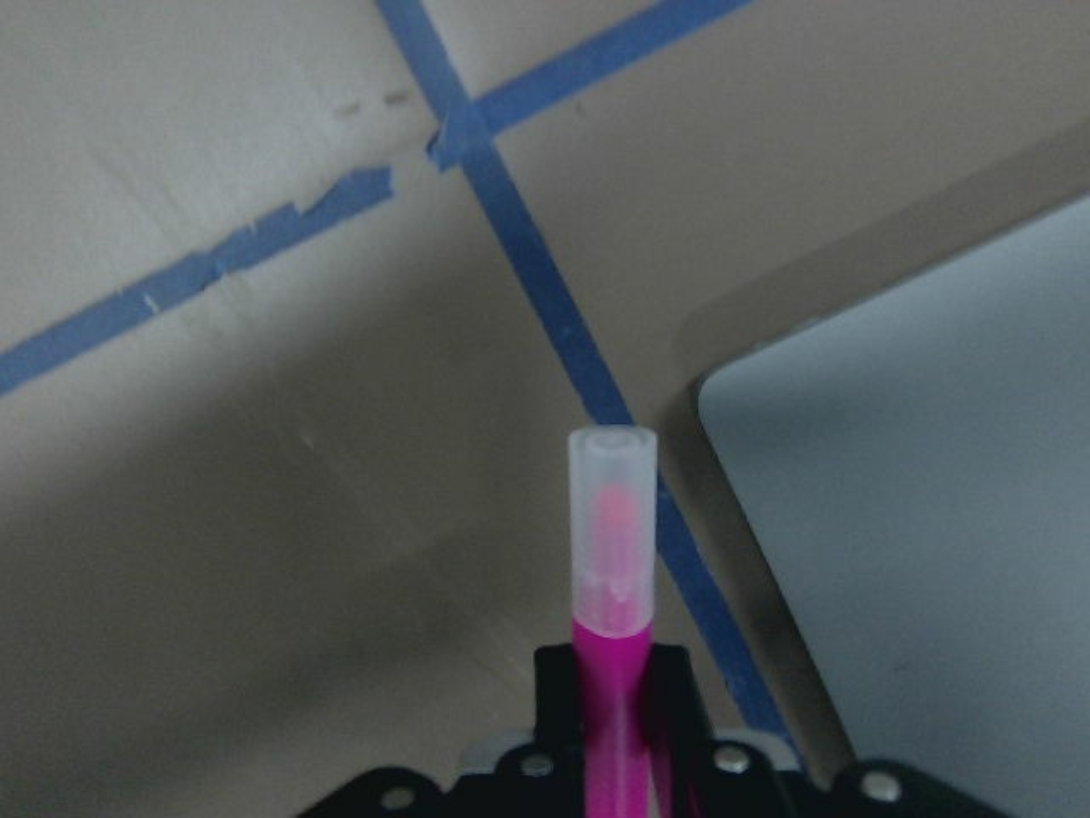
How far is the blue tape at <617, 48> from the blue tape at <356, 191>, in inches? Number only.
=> 2.9
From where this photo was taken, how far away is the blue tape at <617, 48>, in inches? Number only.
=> 7.5
